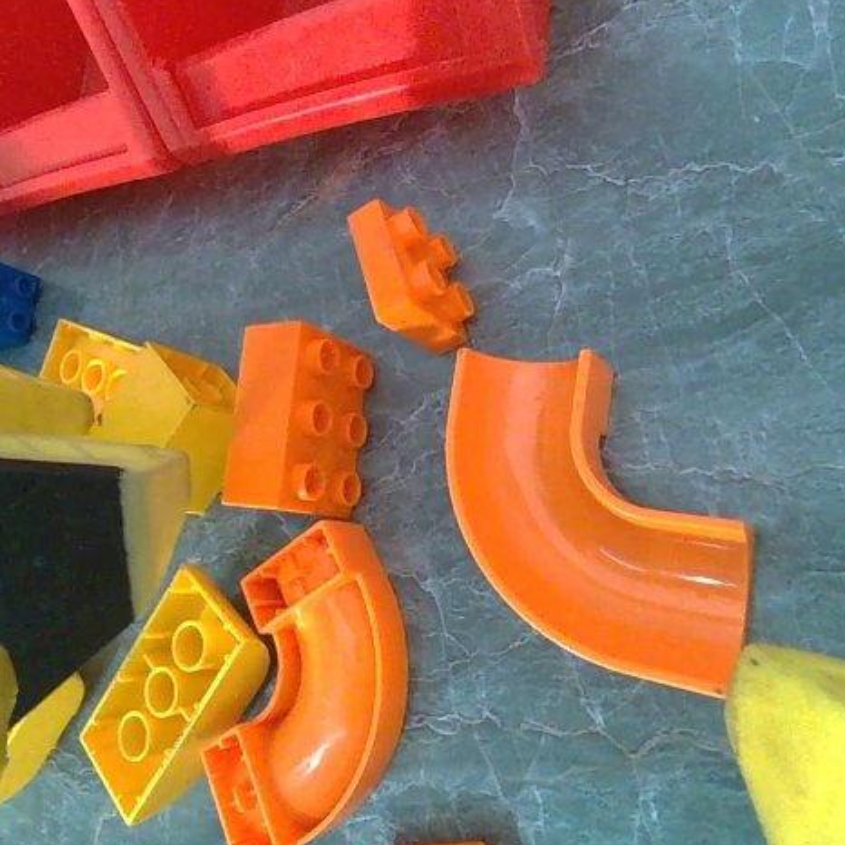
Centering the tool tip on the small orange curve @ (x=635, y=586) calls for a sideways translation of five centimetres to the right.
To land the fingertips on the orange block @ (x=303, y=381), translate the gripper two centimetres to the left, zero centimetres up and ten centimetres forward.
The estimated depth of the small orange curve @ (x=635, y=586) from the camera is fourteen centimetres.
